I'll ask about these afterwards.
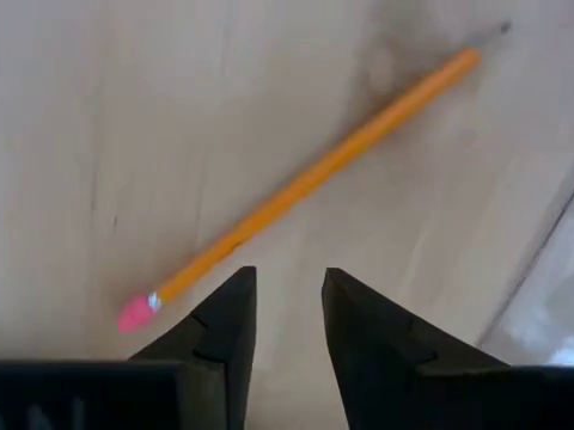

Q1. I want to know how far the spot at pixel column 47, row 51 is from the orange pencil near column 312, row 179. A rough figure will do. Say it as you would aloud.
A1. Eleven centimetres.

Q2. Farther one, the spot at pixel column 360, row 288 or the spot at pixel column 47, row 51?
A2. The spot at pixel column 47, row 51.

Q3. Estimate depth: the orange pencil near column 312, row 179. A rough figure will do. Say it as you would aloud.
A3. Sixteen centimetres.

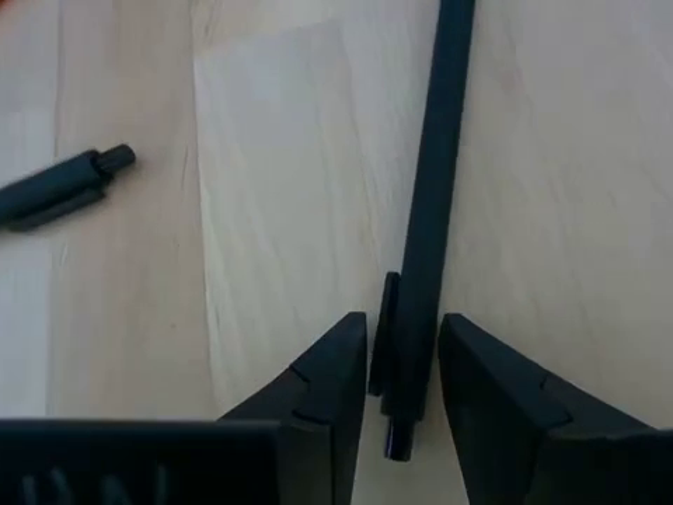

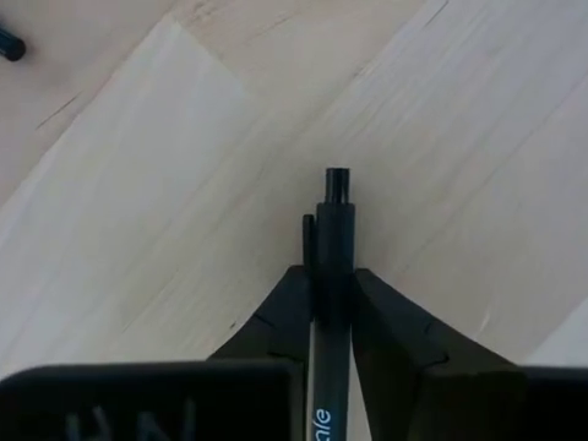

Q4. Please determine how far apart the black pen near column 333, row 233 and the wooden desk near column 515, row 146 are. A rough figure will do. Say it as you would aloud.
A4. Five centimetres.

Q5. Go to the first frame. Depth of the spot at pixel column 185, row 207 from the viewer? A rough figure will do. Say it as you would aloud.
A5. Sixteen centimetres.

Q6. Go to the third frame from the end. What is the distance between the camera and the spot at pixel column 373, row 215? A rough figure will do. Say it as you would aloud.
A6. Sixteen centimetres.

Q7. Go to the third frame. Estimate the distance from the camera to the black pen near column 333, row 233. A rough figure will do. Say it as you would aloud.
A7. Ten centimetres.

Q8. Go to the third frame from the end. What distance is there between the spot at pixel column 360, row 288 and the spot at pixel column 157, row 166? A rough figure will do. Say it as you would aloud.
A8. Ten centimetres.

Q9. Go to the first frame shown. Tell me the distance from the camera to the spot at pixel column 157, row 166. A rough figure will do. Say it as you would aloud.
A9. Fifteen centimetres.

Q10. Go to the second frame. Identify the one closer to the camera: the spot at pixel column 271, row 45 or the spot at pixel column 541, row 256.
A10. The spot at pixel column 541, row 256.

